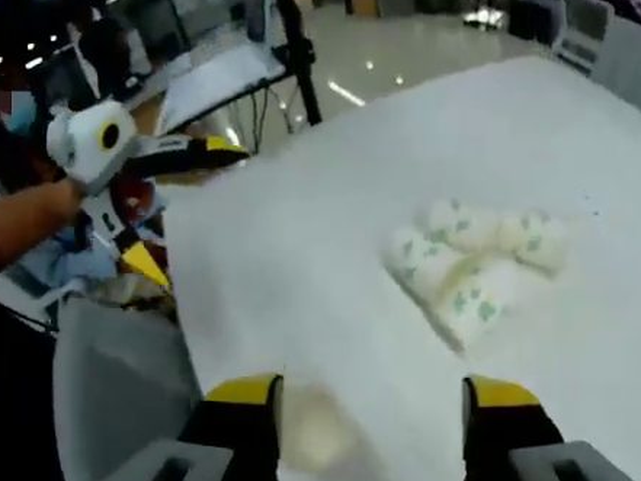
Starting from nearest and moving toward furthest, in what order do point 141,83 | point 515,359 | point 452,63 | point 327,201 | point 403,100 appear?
1. point 515,359
2. point 327,201
3. point 403,100
4. point 141,83
5. point 452,63

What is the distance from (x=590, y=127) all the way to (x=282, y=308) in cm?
72.7

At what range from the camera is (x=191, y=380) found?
1.181 ft

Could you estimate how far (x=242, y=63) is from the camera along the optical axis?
584 mm

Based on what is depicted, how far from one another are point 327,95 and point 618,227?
2500 mm

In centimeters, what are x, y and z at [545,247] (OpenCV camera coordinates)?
(24.8, 0.8, 27.7)

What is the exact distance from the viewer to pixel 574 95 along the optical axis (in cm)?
54.1

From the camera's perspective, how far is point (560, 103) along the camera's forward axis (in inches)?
20.55

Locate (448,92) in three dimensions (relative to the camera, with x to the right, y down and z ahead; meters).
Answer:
(0.287, -0.351, 0.616)

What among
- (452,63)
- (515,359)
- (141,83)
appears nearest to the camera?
(515,359)

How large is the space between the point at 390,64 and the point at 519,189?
2.846 metres

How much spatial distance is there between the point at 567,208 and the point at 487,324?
266 mm

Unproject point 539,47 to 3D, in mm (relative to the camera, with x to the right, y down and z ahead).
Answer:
(2716, -2578, 2645)

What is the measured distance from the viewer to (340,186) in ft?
1.586

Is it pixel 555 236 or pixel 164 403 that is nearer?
pixel 555 236

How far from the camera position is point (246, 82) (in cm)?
49.2

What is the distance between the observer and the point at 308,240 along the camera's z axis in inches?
16.89

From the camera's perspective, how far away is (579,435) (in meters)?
0.181

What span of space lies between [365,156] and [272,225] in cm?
20.1

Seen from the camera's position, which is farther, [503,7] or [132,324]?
[503,7]

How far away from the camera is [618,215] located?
1.031ft

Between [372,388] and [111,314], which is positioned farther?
[111,314]

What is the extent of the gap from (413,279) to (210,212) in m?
0.379
